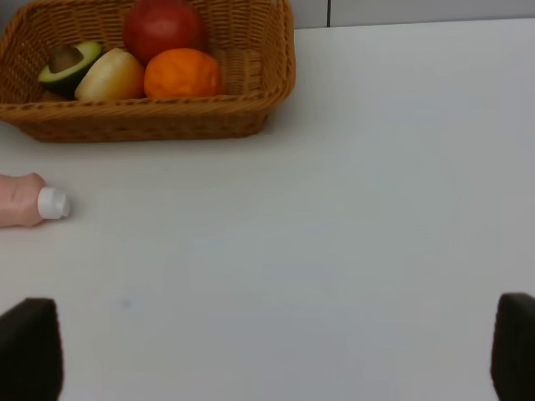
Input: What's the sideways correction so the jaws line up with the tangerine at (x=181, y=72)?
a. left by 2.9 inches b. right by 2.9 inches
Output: a. left by 2.9 inches
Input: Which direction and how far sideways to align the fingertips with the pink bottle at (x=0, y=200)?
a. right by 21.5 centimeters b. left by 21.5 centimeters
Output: b. left by 21.5 centimeters
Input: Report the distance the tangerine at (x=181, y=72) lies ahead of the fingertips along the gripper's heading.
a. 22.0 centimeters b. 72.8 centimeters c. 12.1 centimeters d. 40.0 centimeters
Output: d. 40.0 centimeters
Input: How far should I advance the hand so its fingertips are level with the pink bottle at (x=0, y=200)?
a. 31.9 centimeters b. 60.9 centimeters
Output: a. 31.9 centimeters
